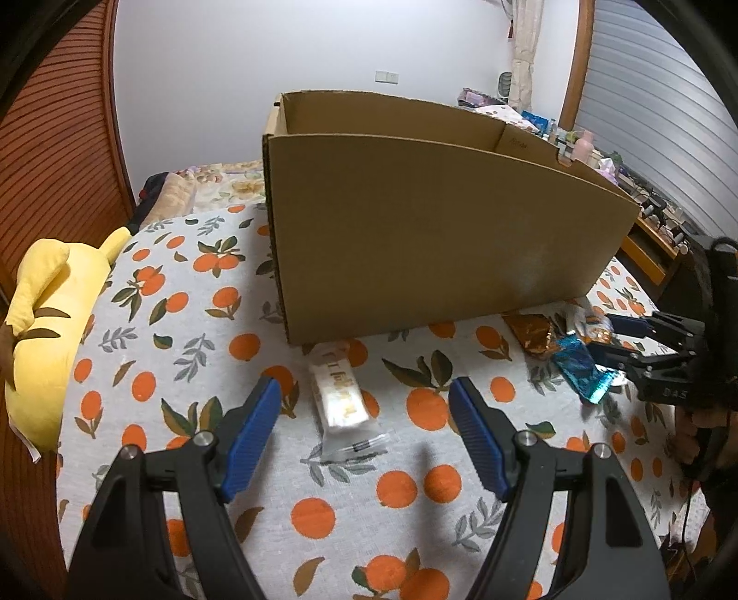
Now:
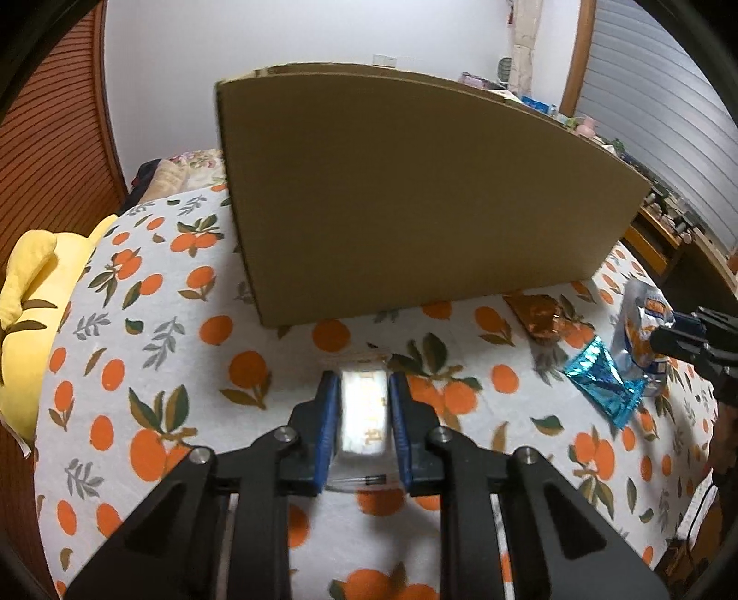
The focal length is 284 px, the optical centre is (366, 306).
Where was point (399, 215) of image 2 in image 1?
[413, 251]
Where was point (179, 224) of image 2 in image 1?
[199, 244]
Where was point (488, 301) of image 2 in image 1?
[488, 320]
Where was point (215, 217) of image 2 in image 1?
[235, 239]
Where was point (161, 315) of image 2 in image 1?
[189, 331]
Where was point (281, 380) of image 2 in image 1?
[308, 392]
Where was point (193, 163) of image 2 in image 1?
[200, 177]
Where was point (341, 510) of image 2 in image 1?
[363, 503]
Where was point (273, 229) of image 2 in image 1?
[308, 262]
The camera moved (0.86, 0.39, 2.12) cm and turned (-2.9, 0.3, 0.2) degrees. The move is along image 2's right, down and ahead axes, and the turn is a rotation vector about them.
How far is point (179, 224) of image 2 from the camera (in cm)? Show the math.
Same point in image 1: (199, 244)
Lens distortion: too large to triangulate
Estimated depth ≈ 20.8 cm
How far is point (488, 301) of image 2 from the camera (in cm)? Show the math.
Same point in image 1: (488, 320)
Lens distortion: too large to triangulate
Estimated depth ≈ 18.3 cm
